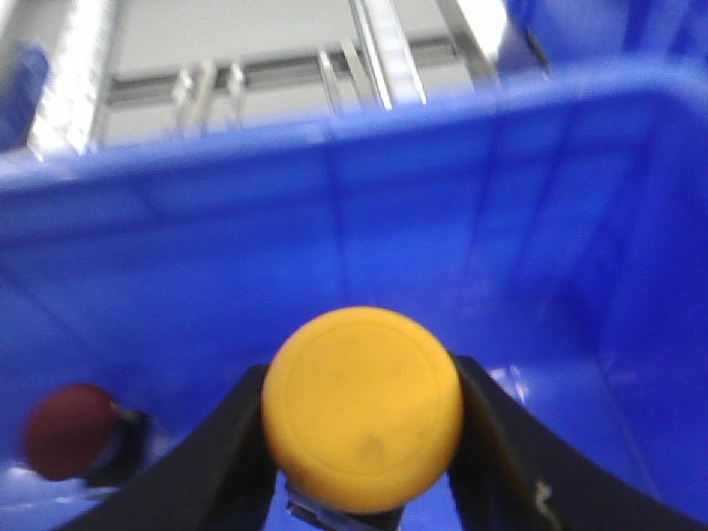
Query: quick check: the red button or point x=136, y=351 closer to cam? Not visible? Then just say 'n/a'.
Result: The red button
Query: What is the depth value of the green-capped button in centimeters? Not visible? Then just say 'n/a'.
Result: n/a
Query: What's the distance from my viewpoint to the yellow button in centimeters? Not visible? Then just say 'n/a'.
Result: About 10.4 cm
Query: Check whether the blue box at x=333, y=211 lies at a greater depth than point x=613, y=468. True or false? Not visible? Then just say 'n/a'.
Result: False
